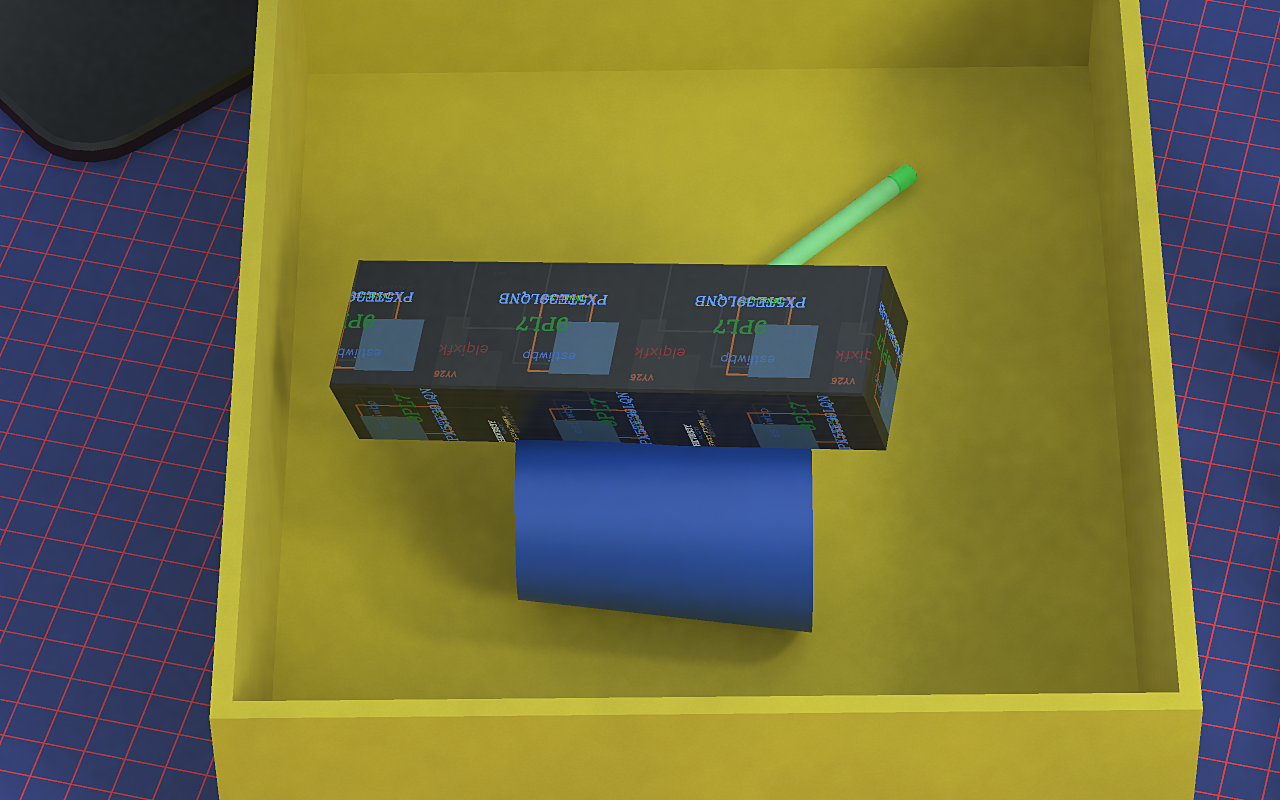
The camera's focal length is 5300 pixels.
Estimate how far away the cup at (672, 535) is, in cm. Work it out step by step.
True size ≈ 9.7 cm
Opposite edges: (515, 530), (812, 540)
Size in pixels = √((812 - 515)² + (540 - 530)²) = 297 px
Distance = focal length · true size / size in pixels = 5300 · 9.7 / 297 = 173.1 cm
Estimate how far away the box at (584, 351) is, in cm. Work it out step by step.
True size ≈ 18.6 cm
Opposite edges: (338, 347), (901, 358)
Size in pixels = √((901 - 338)² + (358 - 347)²) = 563 px
Distance = focal length · true size / size in pixels = 5300 · 18.6 / 563 = 175.1 cm
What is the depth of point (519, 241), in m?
1.893
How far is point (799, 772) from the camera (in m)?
1.622
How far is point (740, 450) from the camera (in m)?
1.726
